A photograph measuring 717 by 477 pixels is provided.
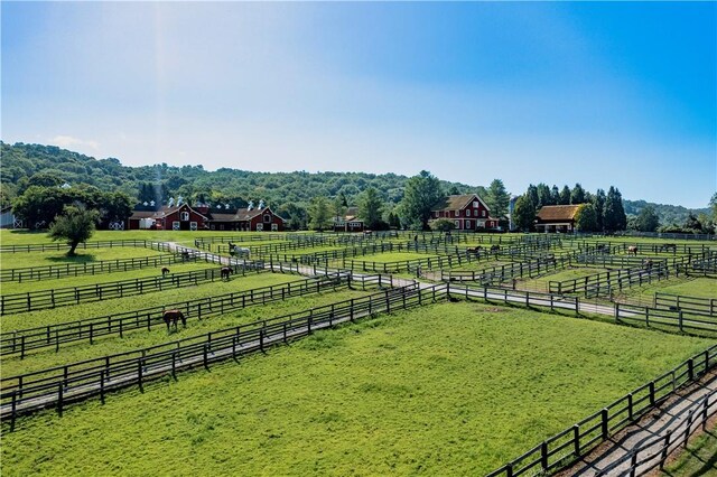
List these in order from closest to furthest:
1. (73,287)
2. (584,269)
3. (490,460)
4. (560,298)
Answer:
(490,460) → (560,298) → (73,287) → (584,269)

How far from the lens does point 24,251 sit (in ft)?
164

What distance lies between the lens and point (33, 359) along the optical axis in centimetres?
1642

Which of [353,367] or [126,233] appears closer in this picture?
[353,367]

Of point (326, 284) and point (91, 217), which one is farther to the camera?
point (91, 217)

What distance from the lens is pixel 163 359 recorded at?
15125mm

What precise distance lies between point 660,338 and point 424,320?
9348 mm

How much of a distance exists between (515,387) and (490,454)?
149 inches

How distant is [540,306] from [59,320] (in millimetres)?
23660

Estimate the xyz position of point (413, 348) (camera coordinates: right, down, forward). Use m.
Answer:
(2.08, 4.13, 17.06)

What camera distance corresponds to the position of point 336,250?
4838cm

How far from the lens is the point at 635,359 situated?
1530 cm

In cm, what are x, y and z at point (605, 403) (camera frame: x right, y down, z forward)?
(659, 441, 1215)

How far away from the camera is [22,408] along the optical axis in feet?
39.8

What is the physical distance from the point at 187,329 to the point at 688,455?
1778 centimetres

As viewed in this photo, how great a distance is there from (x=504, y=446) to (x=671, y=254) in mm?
42720

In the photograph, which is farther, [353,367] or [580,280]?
[580,280]

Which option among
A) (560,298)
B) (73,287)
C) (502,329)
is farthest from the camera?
(73,287)

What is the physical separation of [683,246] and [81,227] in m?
62.1

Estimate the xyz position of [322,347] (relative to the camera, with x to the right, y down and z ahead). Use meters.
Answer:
(-1.40, 4.19, 17.47)

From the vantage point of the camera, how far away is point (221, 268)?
116ft

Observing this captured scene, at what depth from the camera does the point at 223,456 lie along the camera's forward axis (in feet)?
33.1

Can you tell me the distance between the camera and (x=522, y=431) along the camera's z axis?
10844mm
